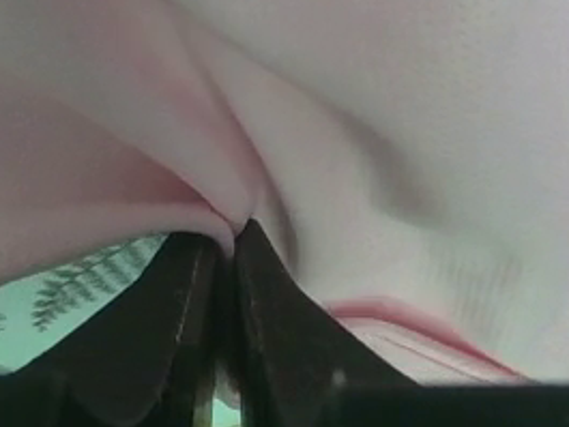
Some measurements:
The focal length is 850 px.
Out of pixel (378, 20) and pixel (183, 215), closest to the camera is pixel (378, 20).
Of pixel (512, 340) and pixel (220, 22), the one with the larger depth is pixel (512, 340).
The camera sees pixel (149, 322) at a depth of 9.5 centimetres.
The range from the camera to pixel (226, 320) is 9.6 centimetres.
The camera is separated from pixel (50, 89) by 13.0 centimetres.
